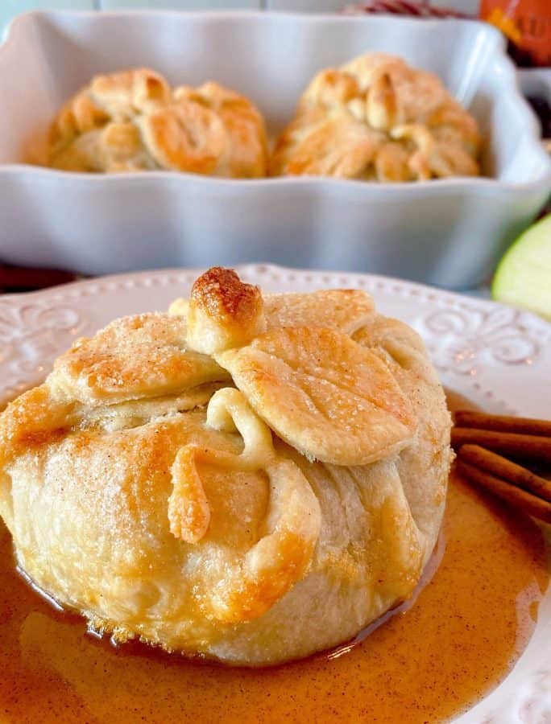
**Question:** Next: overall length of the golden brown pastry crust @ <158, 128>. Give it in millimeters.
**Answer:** 92

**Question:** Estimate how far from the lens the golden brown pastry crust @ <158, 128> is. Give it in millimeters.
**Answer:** 512

